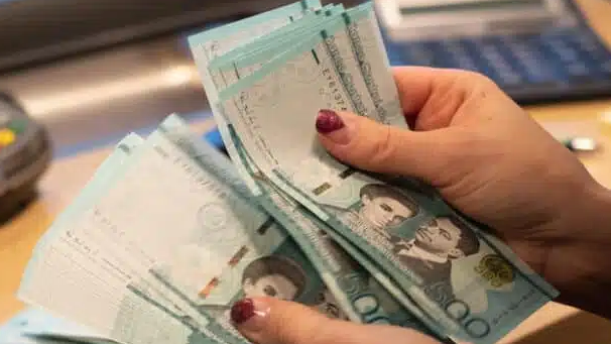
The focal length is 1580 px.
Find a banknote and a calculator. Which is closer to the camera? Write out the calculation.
Banknote: pixel (373, 201), depth ≈ 62.3 cm
Calculator: pixel (505, 38), depth ≈ 90.0 cm
Compare the depths: 62.3 < 90.0
Closer: banknote
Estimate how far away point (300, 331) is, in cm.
57.1
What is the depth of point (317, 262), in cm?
60.3
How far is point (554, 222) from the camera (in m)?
0.653
